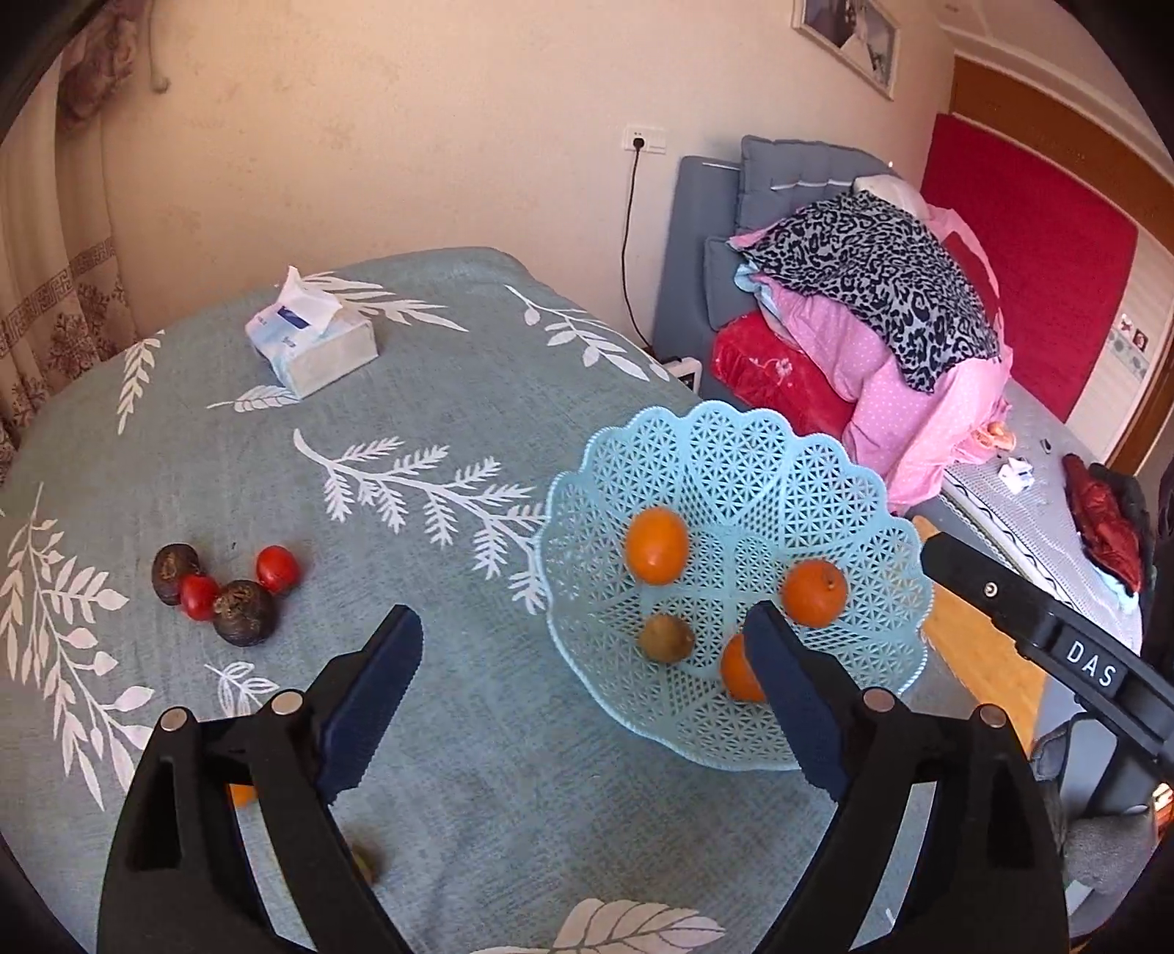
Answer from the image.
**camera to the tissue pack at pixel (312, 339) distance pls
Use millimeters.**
roughly 313 mm

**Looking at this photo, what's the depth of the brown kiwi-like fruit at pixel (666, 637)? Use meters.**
roughly 0.207 m

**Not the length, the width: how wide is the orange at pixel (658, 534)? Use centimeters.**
roughly 3.4 cm

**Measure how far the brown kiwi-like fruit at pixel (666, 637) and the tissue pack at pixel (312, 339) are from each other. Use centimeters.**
roughly 34.4 cm

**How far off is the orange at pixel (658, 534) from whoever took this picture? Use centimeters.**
roughly 23.1 cm

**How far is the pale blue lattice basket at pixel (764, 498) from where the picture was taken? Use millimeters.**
roughly 280 mm

